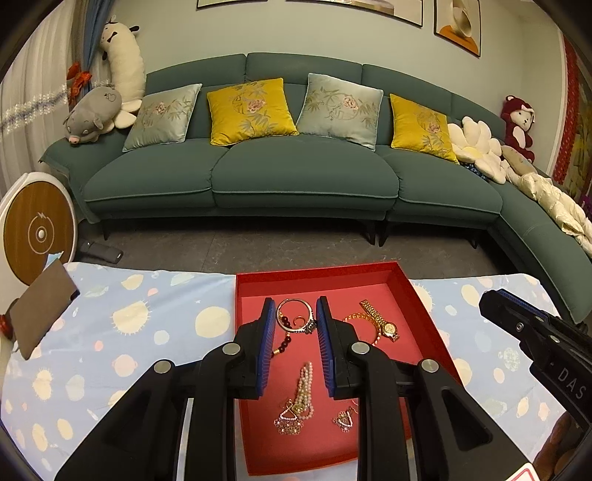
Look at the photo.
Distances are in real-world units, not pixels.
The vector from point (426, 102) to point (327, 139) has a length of 83.9 cm.
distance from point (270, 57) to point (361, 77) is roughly 56.9 cm
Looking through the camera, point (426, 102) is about 110.7 cm away.
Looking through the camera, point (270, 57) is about 101.1 cm away.
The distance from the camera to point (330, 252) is 100.9 cm.
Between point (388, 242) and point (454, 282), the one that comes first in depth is point (454, 282).
